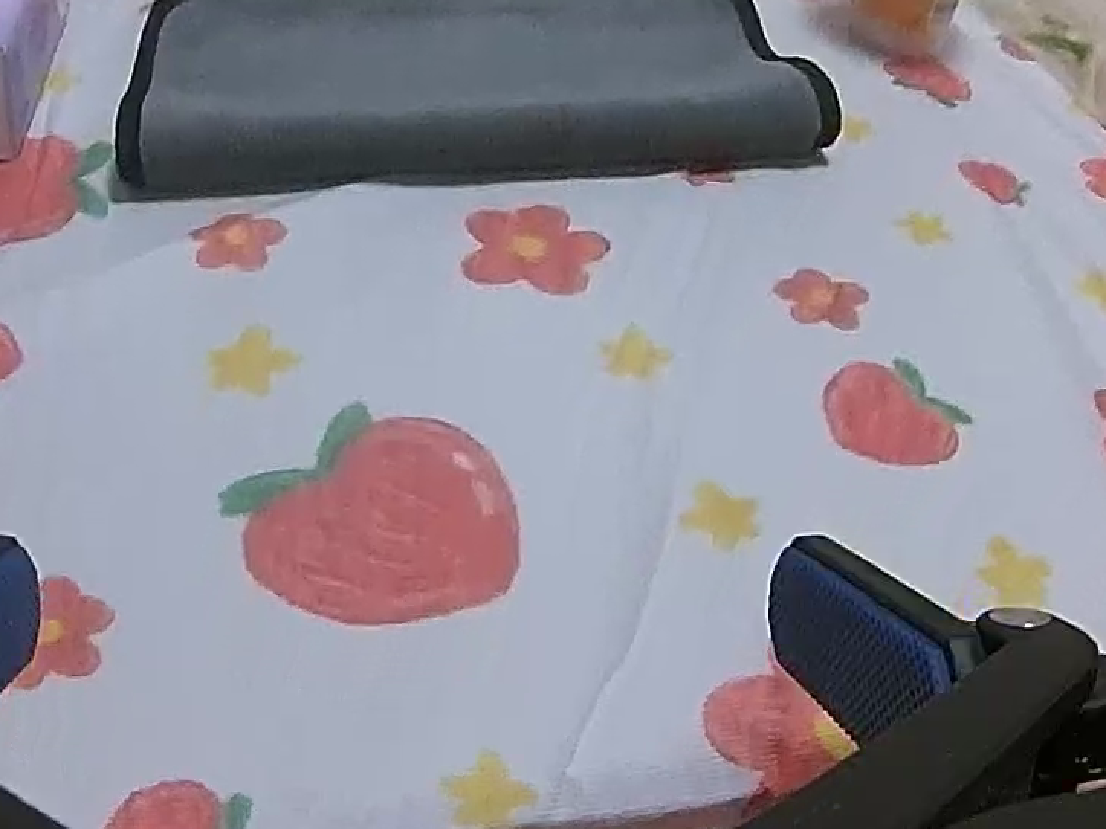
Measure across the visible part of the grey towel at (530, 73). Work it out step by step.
Physical size ~ 29.9 cm
Edge pixels: (124, 94), (808, 59)
Apparent size = sqrt((808 - 124)**2 + (94 - 59)**2) = 685 px
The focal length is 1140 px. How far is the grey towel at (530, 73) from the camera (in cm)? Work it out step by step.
Depth = focal length * physical size / apparent size = 1140 * 29.9 / 685 = 49.8 cm
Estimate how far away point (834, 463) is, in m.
0.332
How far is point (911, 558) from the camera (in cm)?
30.2
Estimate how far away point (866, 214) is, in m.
0.442
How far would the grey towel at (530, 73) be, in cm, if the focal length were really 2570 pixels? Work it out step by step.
Depth = focal length * physical size / apparent size = 2570 * 29.9 / 685 = 112.2 cm
